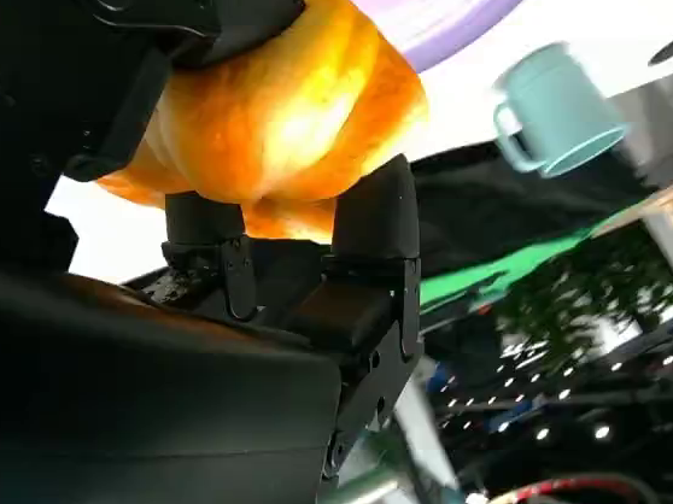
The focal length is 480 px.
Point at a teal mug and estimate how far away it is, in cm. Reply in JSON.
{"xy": [569, 123], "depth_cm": 38.4}
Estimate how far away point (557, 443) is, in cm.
423.4
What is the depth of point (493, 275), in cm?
107.0
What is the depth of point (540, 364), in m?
4.118
